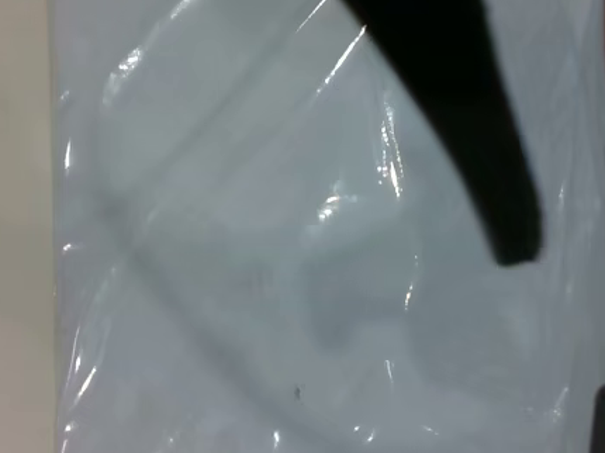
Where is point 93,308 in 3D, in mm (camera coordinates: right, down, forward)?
(-65, 26, 273)

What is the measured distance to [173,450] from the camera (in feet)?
0.81

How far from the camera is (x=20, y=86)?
0.32 m

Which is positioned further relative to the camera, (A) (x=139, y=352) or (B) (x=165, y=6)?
(B) (x=165, y=6)

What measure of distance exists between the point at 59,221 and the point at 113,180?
22 mm

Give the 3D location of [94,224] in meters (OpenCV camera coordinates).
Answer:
(-0.068, -0.001, 0.286)

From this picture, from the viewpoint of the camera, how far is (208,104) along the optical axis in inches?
11.60

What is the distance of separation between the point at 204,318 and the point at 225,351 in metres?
0.01

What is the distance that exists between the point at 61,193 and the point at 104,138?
24 mm

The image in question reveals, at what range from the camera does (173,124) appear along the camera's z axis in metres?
0.29

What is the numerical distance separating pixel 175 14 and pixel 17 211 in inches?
3.58

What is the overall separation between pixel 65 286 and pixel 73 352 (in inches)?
0.89

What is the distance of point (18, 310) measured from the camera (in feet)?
0.91

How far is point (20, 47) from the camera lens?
0.33 metres

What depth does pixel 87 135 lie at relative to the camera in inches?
11.89

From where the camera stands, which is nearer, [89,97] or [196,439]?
[196,439]

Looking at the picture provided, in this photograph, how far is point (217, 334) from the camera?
0.852 feet

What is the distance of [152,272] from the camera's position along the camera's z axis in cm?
27.2

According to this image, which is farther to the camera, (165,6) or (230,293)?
(165,6)

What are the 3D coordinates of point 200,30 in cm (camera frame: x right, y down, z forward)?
(-3.7, -7.1, 31.1)

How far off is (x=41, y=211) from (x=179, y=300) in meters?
0.06
